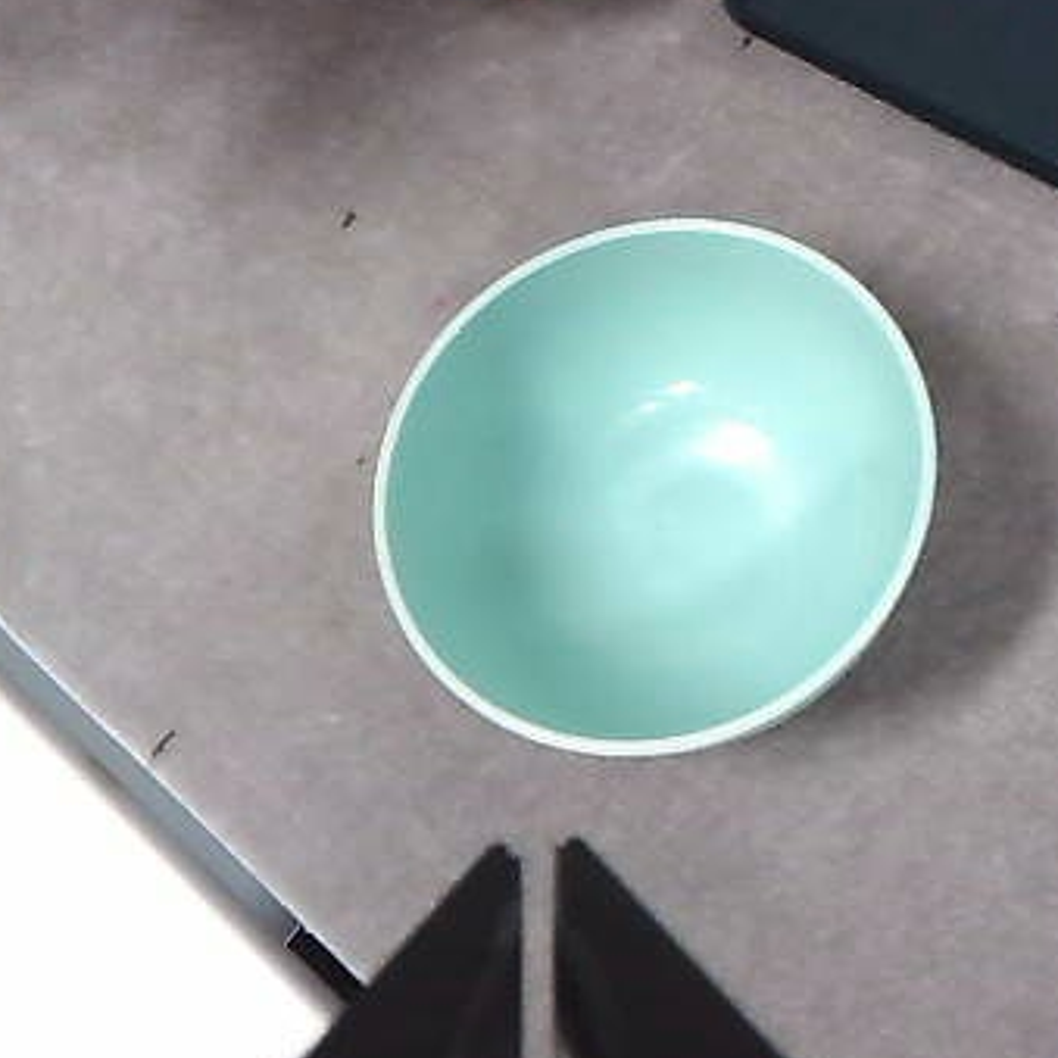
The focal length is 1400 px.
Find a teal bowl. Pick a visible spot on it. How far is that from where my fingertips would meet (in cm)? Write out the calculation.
Where the fingertips would meet: at (541, 889), depth: about 12.3 cm
Teal bowl: at (653, 479), depth: about 34.5 cm
Forward = object depth - fingertip depth = 34.5 - 12.3 = 22.2 cm
Right of the fingertips: about 2.9 cm
Down from the fingertips: about -4.8 cm
Distance = sqrt(forward^2 + right^2 + down^2) = sqrt(22.2^2 + 2.9^2 + (-4.8)^2) = 22.9 cm
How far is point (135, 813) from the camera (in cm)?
37.2
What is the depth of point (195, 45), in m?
0.45
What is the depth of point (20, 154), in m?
0.46
